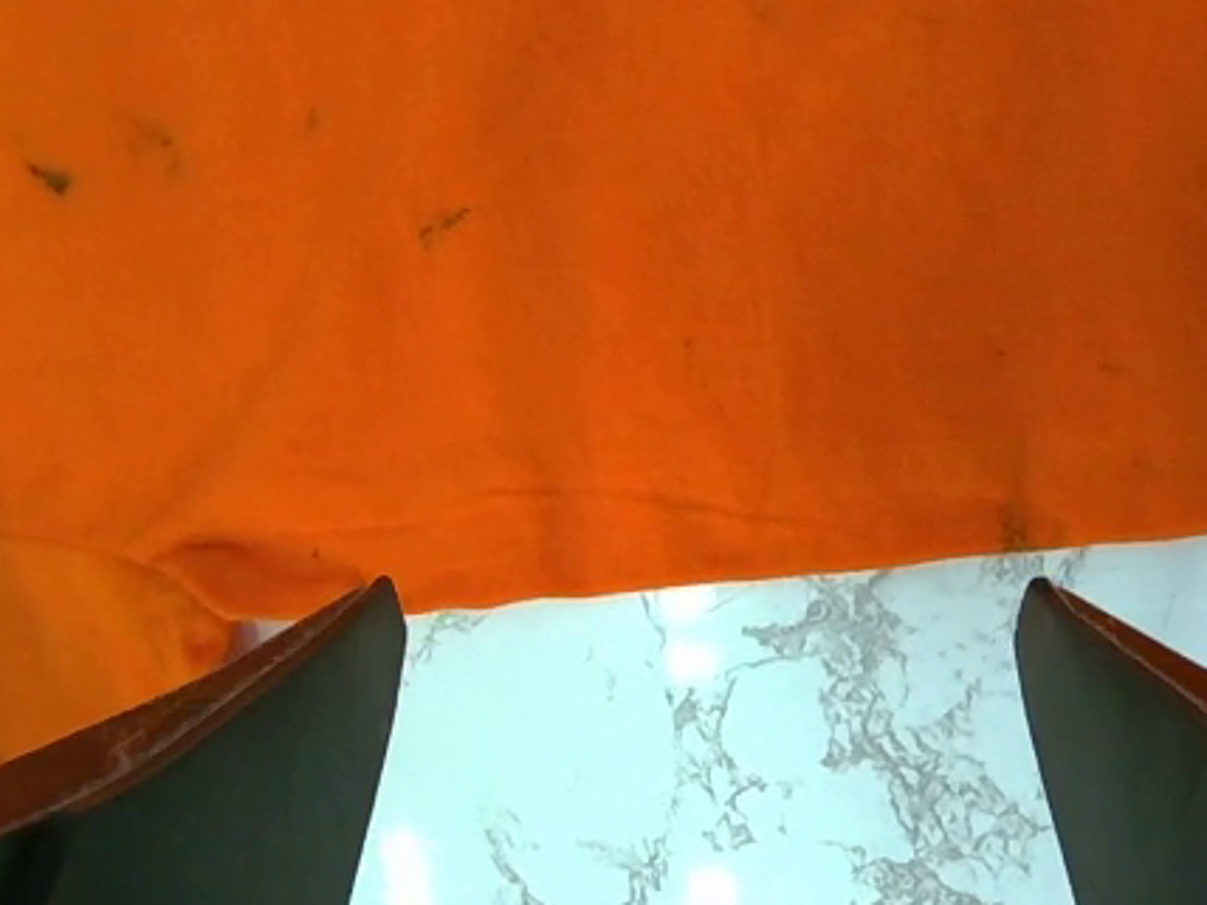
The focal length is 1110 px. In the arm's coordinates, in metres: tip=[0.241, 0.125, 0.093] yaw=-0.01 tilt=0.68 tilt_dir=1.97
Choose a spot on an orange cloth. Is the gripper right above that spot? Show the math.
Orange cloth: at (478, 190)
Where the gripper would land: (830, 466)
Offset right in the image ≈ -0.075 m
Offset up in the image ≈ 0.055 m
Image right, in the arm's axes = (cos(yaw), sin(yaw)) = (cos(-0.01), sin(-0.01)) = (1.000, -0.010)
Image up, in the arm's axes = (-sin(yaw), cos(yaw)) = (0.010, 1.000)
Move = offset right × image right + offset up × image up = -0.075 × (1.000, -0.010) + 0.055 × (0.010, 1.000) = (-0.074, 0.056) m
Goal = tip + move = (0.241, 0.125) + (-0.074, 0.056) = (0.167, 0.181) m
Length of the move = √((-0.074)² + 0.056²) = 0.093 m
Lined up (within 0.02 m)? 0.093 ≥ 0.02, so no
